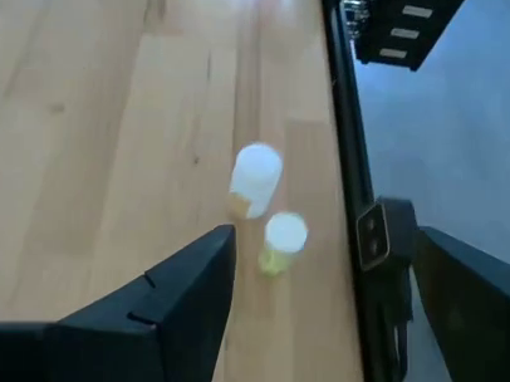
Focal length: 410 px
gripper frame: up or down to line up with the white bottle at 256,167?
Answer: down
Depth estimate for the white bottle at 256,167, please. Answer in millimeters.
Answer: about 277 mm
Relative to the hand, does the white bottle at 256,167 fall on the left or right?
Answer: left
